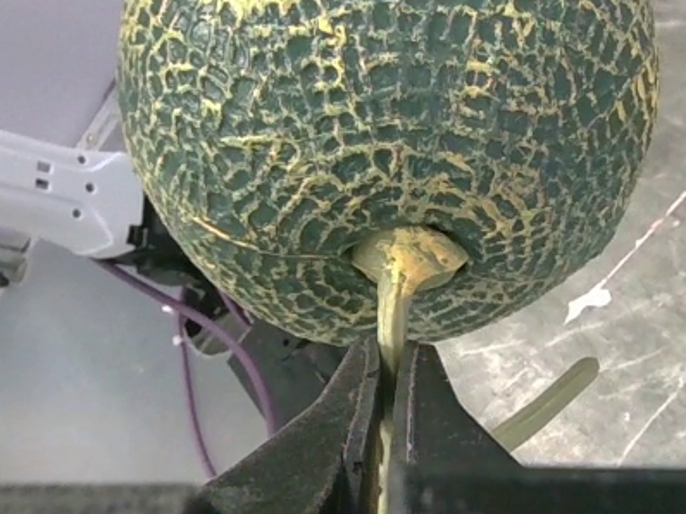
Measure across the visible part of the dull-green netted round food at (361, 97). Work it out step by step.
Real size ≈ 9.7 cm
Edges: (119, 97), (657, 97)
Apparent size = 657 - 119 = 538 px
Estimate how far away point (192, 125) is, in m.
0.121
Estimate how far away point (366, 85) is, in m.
0.112
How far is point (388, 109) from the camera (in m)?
0.114
